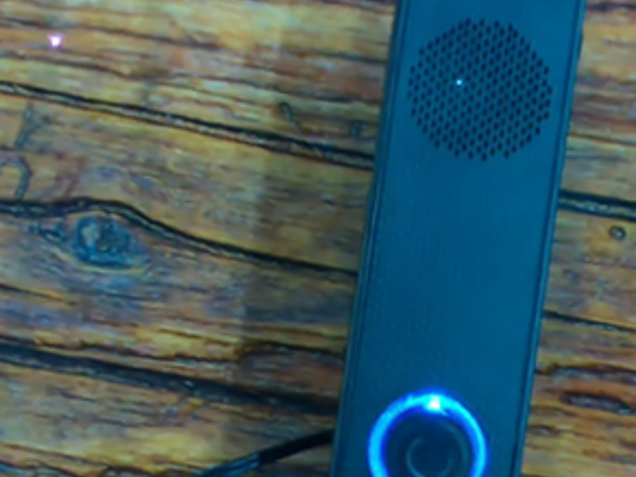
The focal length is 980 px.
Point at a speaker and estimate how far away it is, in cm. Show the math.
Location: (491, 5)
Edges: (362, 264), (543, 289)
Apparent size = √((543 − 362)² + (289 − 264)²) = 183 px
True size ≈ 5.7 cm
Distance = focal length × true size ÷ apparent size = 980 × 5.7 ÷ 183 = 30.5 cm
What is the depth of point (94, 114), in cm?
37.1
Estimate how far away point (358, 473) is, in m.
0.307
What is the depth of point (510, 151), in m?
0.307
